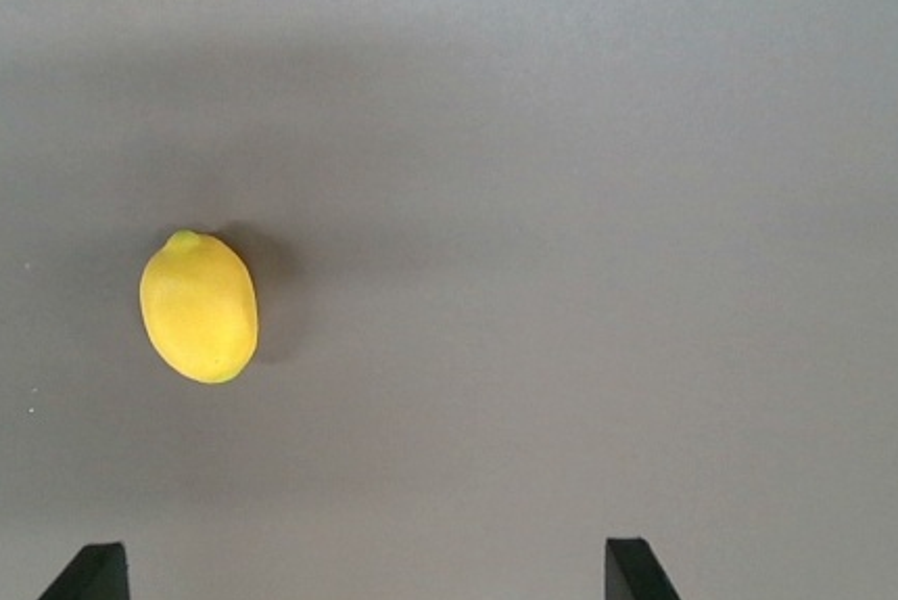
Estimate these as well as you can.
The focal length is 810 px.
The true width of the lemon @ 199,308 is 6.3 centimeters.
